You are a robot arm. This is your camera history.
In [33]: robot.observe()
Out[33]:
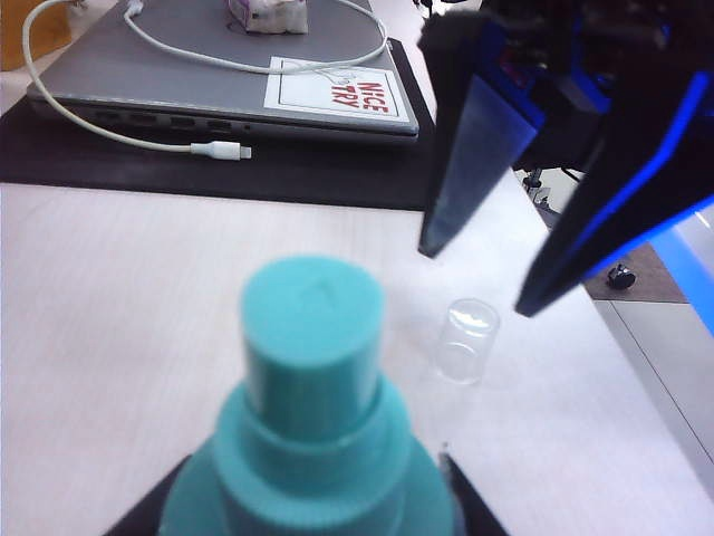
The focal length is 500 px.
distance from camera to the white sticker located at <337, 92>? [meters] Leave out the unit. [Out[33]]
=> 0.332
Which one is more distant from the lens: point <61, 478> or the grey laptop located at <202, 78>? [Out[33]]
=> grey laptop located at <202, 78>
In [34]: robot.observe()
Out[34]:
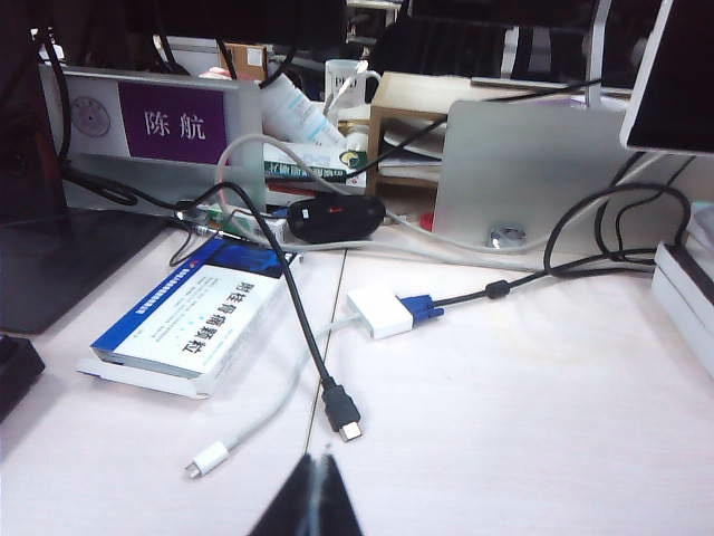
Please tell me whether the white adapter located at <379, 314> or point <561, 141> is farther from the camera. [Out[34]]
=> point <561, 141>
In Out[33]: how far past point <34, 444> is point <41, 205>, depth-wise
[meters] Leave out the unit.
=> 0.086
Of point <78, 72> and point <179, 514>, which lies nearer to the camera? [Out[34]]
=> point <179, 514>
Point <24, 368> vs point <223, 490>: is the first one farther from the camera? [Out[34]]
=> yes
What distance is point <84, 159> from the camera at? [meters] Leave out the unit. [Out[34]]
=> 0.564
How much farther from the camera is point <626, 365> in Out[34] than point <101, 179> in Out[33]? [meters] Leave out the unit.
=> 0.168
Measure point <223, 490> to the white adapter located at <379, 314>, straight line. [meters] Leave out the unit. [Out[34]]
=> 0.190
